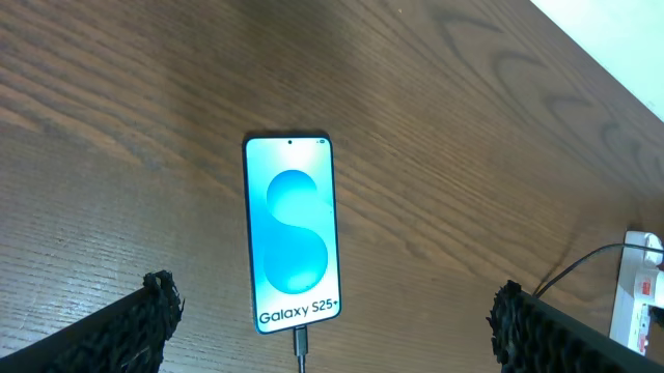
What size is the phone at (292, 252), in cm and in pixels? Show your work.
True size ≈ 15.6 cm
Edges: (286, 135), (297, 325)
Apparent size = √((297 - 286)² + (325 - 135)²) = 190 px
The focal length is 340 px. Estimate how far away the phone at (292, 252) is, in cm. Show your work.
Depth = focal length × true size / apparent size = 340 × 15.6 / 190 = 27.9 cm
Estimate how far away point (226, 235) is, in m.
0.261
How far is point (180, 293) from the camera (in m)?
0.246
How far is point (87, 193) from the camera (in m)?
0.222
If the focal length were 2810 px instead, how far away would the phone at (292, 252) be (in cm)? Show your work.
Depth = focal length × true size / apparent size = 2810 × 15.6 / 190 = 230.7 cm
